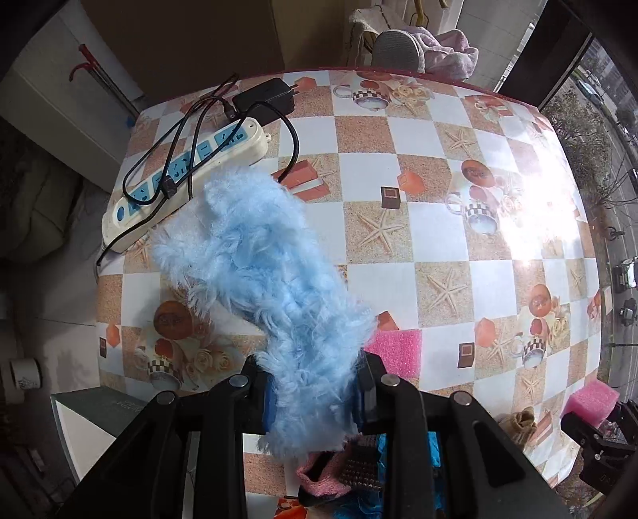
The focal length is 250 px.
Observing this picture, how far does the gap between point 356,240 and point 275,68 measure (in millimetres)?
194

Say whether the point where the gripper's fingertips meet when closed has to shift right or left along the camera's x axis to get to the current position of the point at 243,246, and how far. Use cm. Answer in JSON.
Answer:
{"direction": "left", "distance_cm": 2.6}

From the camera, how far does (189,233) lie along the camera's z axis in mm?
90

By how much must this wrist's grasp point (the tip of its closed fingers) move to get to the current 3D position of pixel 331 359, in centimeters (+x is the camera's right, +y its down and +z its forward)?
(0.7, -0.3, -4.5)

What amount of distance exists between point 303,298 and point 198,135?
169 mm

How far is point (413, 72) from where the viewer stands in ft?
0.557

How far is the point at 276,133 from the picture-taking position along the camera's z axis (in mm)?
159

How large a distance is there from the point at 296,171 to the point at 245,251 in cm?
8.6

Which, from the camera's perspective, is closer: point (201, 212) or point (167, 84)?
point (201, 212)

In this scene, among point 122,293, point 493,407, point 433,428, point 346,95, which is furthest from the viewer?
point 346,95

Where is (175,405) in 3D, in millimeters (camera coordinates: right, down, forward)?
(-45, 43, 62)

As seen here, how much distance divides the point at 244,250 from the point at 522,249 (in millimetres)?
192

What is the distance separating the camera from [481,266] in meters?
0.136

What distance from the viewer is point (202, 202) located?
0.090m

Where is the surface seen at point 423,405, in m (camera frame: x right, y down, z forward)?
(0.035, 0.042, 0.064)

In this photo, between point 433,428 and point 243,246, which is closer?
point 433,428

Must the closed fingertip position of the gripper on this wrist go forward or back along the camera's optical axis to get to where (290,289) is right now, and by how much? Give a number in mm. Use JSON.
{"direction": "back", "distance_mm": 37}

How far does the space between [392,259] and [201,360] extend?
13.2 centimetres

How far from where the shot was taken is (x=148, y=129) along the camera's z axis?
17.1 cm

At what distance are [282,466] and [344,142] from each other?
0.222 metres

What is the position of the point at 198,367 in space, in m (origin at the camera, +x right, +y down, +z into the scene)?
(-0.071, 0.059, 0.134)

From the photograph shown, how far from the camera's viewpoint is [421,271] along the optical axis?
5.43 inches

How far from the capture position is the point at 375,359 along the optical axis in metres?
0.093

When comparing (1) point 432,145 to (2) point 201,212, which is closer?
(2) point 201,212

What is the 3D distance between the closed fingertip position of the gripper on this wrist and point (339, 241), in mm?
56

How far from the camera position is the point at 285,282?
93mm

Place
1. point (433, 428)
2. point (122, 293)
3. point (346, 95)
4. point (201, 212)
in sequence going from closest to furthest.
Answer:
point (433, 428), point (201, 212), point (122, 293), point (346, 95)
